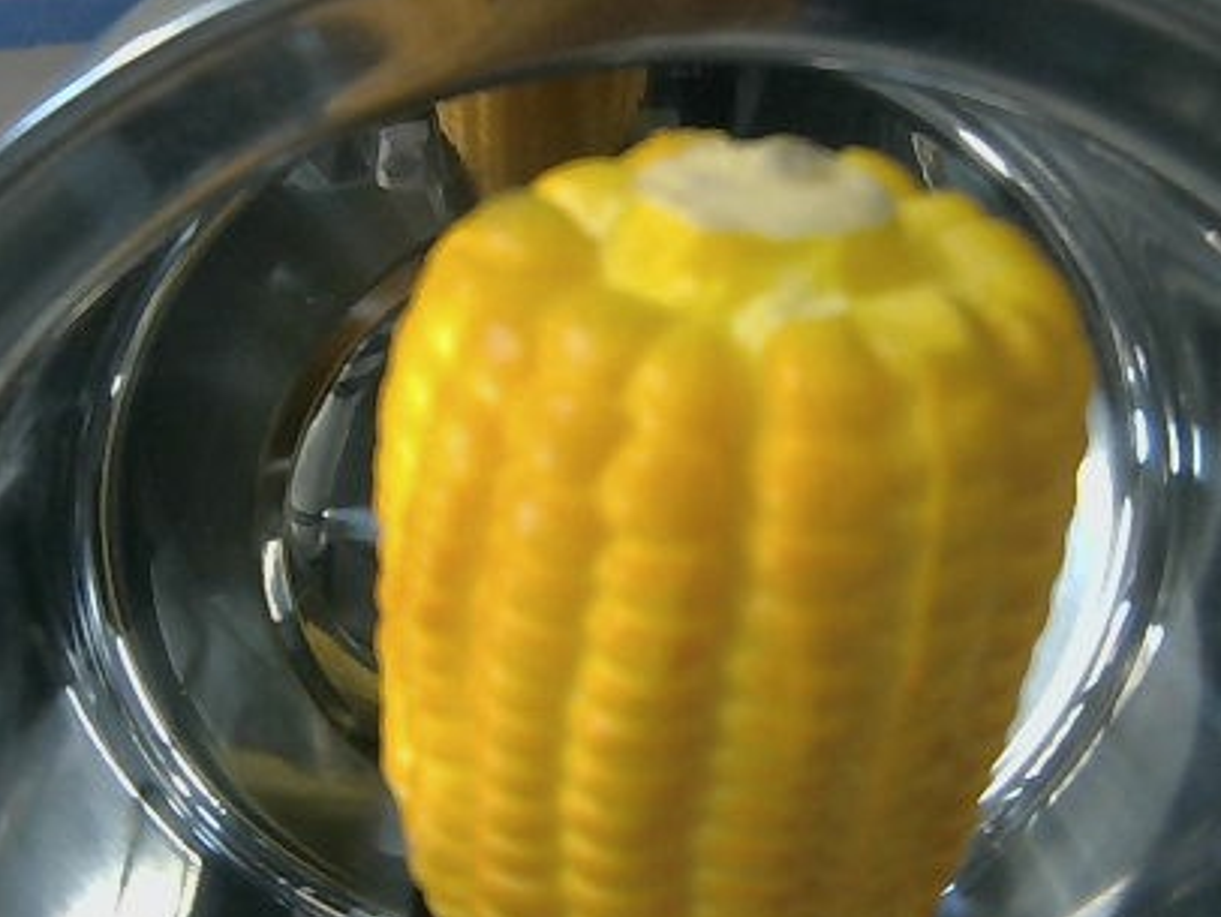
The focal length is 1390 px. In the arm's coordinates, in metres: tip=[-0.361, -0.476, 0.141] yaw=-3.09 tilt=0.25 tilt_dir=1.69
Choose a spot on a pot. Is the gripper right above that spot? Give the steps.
Pot: pixel (118, 404)
Where the gripper would land: (575, 396)
Offset right in the image ≈ -0.079 m
Offset up in the image ≈ 0.024 m
Image right, in the arm's axes = (cos(yaw), sin(yaw)) = (cos(-3.09), sin(-3.09)) = (-0.999, -0.052)
Image up, in the arm's axes = (-sin(yaw), cos(yaw)) = (0.052, -0.999)
Move = offset right × image right + offset up × image up = -0.079 × (-0.999, -0.052) + 0.024 × (0.052, -0.999) = (0.080, -0.020) m
Target = tip + move = (-0.361, -0.476) + (0.080, -0.020) = (-0.281, -0.496) m
Length of the move = √(0.080² + (-0.020)²) = 0.082 m
Lined up (within 0.02 m)? 0.082 ≥ 0.02, so no
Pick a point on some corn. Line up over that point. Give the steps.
Corn: pixel (735, 419)
Where the gripper would land: (575, 396)
Offset right in the image ≈ 0.002 m
Offset up in the image ≈ 0.073 m
Image right, in the arm's axes = (cos(yaw), sin(yaw)) = (cos(-3.09), sin(-3.09)) = (-0.999, -0.052)
Image up, in the arm's axes = (-sin(yaw), cos(yaw)) = (0.052, -0.999)
Move = offset right × image right + offset up × image up = 0.002 × (-0.999, -0.052) + 0.073 × (0.052, -0.999) = (0.002, -0.073) m
Target = tip + move = (-0.361, -0.476) + (0.002, -0.073) = (-0.359, -0.549) m
Length of the move = √(0.002² + (-0.073)²) = 0.073 m
Lined up to begin with (within 0.02 m)? 0.073 ≥ 0.02, so no
